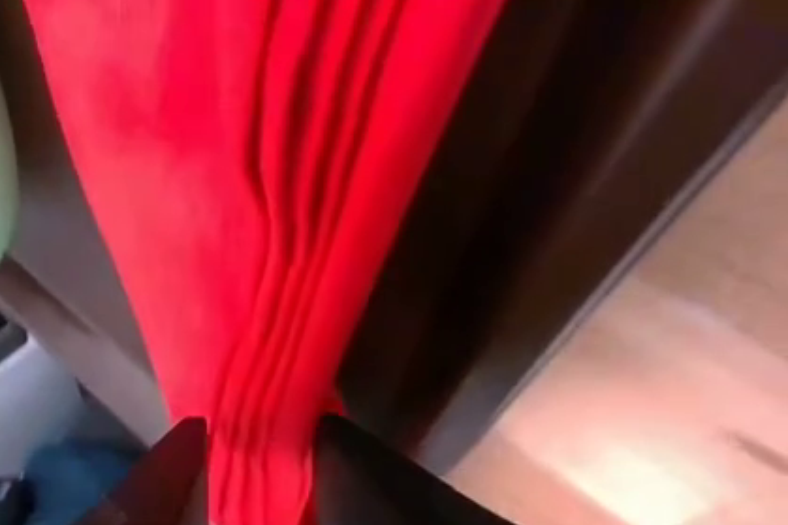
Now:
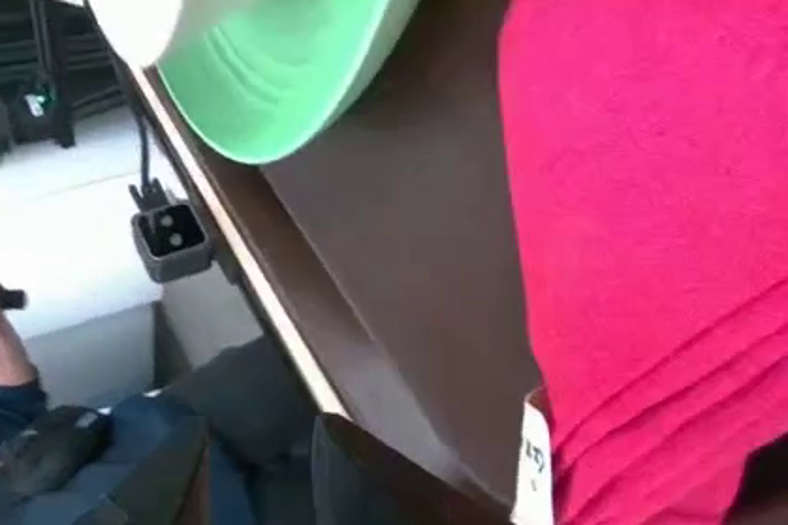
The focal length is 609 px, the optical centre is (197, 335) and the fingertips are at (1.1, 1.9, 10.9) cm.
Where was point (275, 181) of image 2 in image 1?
[22, 262]
